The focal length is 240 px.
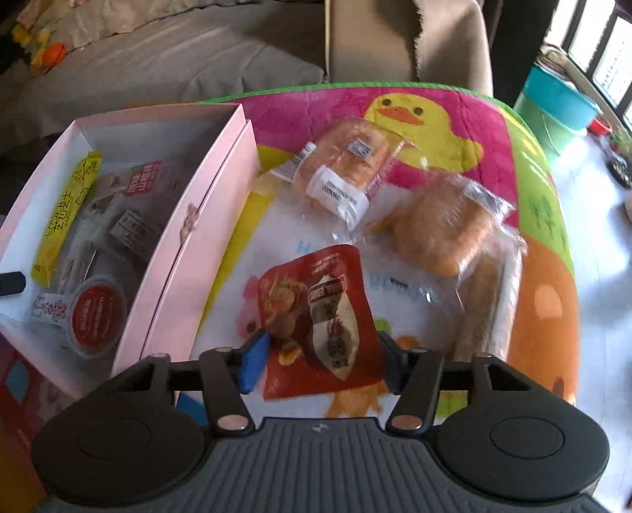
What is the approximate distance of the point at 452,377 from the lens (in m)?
0.078

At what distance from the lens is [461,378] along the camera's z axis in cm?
7.6

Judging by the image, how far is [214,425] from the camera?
0.050 meters

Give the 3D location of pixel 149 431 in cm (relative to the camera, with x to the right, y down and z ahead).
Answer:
(-4.3, 4.3, 4.0)

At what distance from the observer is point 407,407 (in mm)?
57

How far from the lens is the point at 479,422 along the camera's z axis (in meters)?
0.045

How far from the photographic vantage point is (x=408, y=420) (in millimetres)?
52

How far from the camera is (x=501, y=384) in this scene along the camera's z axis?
0.066 meters

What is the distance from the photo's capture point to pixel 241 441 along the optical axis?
0.047m
